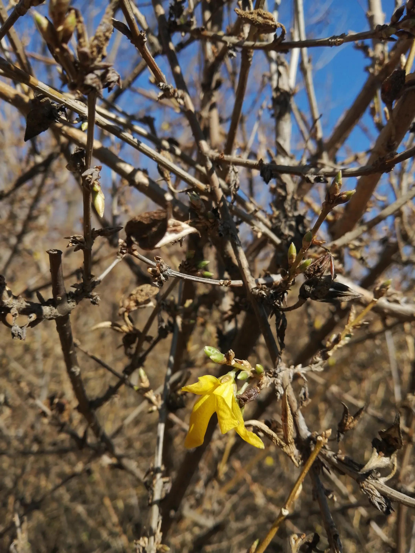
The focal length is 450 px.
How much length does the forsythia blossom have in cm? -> 3.2 centimeters.
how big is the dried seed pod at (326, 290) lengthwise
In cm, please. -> 2.2 centimeters.
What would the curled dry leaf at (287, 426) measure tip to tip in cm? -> 2.5 centimeters.
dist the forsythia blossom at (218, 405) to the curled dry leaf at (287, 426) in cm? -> 2.7 centimeters.
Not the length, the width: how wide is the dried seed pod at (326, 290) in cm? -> 1.0 centimeters.
